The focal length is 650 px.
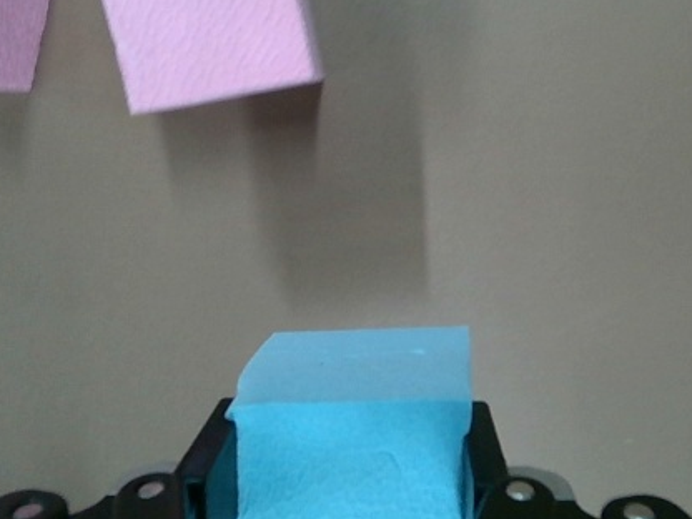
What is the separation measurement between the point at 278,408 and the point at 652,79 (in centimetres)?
21.3

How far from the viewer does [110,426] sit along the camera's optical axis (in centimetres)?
30.6

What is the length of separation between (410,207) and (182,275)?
0.339 feet

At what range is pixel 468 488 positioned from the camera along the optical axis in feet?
0.439

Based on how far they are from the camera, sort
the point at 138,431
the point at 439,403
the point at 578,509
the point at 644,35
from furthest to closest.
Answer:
1. the point at 138,431
2. the point at 644,35
3. the point at 439,403
4. the point at 578,509

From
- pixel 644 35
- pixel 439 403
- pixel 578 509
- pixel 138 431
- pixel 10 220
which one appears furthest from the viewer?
pixel 138 431

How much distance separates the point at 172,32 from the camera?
203mm

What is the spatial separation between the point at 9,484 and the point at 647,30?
0.349 meters

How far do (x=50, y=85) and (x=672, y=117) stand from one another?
262mm

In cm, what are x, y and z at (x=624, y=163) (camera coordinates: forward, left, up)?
(26.8, -12.0, 4.1)

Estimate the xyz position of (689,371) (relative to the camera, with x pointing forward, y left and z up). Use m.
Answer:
(0.290, -0.159, -0.052)

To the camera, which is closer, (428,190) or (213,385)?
(428,190)

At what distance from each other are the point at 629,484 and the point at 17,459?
285 millimetres

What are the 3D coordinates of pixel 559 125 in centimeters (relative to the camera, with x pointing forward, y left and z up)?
(26.5, -9.1, 5.7)

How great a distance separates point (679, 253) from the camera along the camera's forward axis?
0.276 metres

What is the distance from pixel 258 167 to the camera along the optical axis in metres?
0.274

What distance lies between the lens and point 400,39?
0.259 metres

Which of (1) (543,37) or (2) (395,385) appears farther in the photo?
(1) (543,37)

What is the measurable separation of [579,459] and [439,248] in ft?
0.402

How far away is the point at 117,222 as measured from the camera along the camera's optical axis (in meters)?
0.282

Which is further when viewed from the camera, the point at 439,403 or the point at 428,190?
the point at 428,190

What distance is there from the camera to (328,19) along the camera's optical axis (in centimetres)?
25.8

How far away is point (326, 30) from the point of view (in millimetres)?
260
